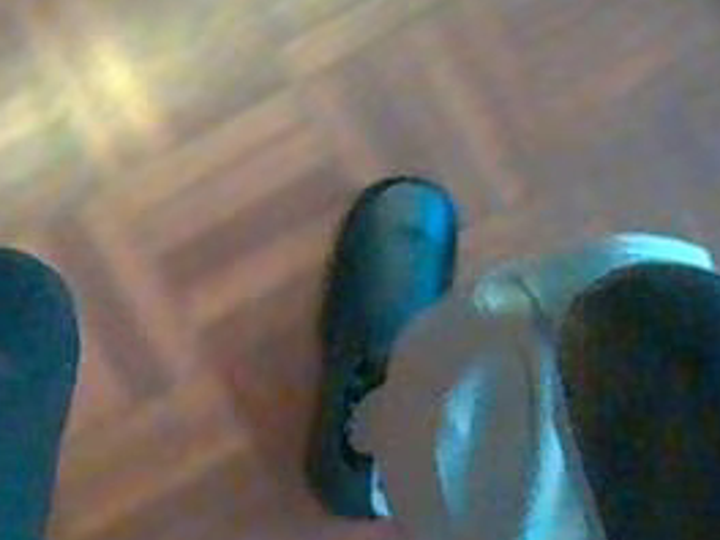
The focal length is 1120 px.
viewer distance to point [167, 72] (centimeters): 63
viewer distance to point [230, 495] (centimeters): 65
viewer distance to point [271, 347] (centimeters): 65
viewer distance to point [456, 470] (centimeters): 33
